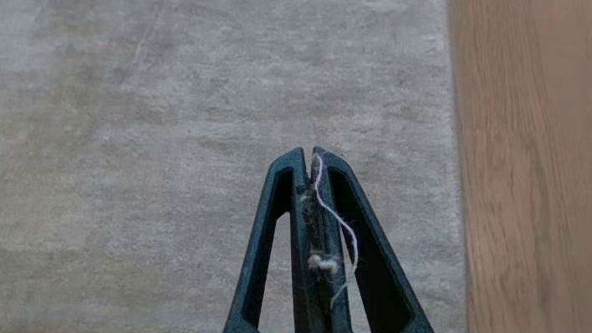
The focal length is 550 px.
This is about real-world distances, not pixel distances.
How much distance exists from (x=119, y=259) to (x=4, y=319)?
6.16 inches

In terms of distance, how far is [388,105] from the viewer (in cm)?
79.4

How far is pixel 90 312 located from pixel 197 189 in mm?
207

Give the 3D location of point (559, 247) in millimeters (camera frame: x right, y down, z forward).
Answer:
(346, 107, 728)

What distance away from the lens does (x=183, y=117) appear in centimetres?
76.7

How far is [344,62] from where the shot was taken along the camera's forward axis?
822 mm

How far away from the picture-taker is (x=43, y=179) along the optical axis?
717 millimetres

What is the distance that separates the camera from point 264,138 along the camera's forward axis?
2.496 ft

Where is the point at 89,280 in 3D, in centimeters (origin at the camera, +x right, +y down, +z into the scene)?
(-26.1, 14.4, 66.2)

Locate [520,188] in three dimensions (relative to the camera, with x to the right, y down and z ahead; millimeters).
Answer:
(306, 31, 760)

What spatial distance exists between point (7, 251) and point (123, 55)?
325 millimetres

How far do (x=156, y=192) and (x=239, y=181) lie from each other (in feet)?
0.368

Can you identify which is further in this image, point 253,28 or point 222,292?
point 253,28

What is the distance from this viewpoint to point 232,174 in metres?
0.736

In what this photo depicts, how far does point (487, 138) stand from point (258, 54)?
352 mm

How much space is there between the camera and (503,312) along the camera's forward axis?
0.688 metres

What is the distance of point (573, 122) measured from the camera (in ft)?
2.660

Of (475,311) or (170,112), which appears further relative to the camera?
(170,112)

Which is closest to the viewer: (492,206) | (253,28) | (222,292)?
(222,292)

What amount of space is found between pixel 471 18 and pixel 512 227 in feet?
1.130

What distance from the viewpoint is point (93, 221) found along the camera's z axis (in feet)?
2.281

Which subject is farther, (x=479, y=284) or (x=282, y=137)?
(x=282, y=137)

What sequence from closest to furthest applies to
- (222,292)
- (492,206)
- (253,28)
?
1. (222,292)
2. (492,206)
3. (253,28)
